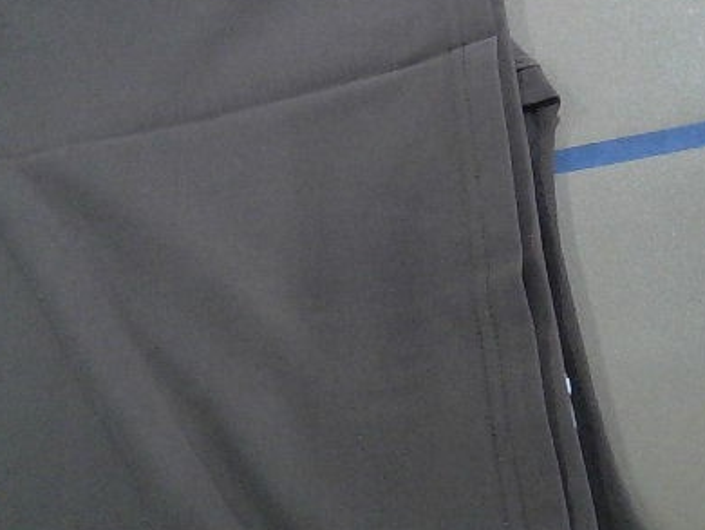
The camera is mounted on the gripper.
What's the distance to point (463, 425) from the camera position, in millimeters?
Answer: Roughly 285 millimeters.
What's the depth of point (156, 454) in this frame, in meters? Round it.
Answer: The camera is 0.32 meters from point (156, 454).
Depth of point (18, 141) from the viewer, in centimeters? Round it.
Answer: The depth is 42 centimeters.
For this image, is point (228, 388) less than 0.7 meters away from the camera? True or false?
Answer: True
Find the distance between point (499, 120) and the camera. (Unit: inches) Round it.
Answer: 13 inches, roughly.
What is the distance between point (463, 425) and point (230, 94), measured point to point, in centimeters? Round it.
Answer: About 19 centimeters apart.
